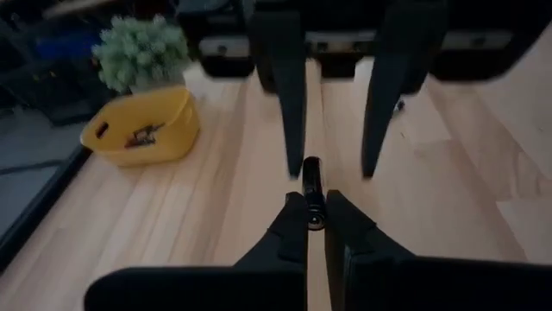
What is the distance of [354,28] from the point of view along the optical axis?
0.489ft

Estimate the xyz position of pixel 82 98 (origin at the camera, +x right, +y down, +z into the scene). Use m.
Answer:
(-1.691, -0.511, 2.394)

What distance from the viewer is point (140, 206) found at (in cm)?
34.4

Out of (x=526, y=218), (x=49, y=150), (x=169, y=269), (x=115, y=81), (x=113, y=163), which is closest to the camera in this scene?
(x=169, y=269)

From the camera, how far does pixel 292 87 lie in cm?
13.3

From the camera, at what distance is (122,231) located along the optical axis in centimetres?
32.2

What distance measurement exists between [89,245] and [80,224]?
0.05 metres

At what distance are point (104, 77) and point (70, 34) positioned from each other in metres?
3.01

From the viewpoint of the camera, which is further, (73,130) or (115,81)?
(73,130)

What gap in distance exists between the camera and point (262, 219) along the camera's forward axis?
283 mm

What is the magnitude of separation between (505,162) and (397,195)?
0.342 feet

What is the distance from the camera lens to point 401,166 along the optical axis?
0.932 ft

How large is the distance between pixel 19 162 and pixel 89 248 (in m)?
2.77

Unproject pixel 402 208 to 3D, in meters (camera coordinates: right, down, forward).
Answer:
(0.113, 0.046, 0.252)

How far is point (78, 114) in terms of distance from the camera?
2455 mm

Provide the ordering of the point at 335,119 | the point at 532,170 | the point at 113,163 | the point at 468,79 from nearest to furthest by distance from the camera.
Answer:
the point at 468,79 → the point at 532,170 → the point at 335,119 → the point at 113,163

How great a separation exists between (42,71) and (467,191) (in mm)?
2927

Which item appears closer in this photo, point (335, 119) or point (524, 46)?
point (524, 46)

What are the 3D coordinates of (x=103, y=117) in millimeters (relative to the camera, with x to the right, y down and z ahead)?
(-268, -63, 427)

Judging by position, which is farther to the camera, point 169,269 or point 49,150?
point 49,150

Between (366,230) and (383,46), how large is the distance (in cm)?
9.4

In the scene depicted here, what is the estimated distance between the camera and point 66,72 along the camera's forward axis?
224.0 centimetres

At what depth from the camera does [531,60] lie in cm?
34.4
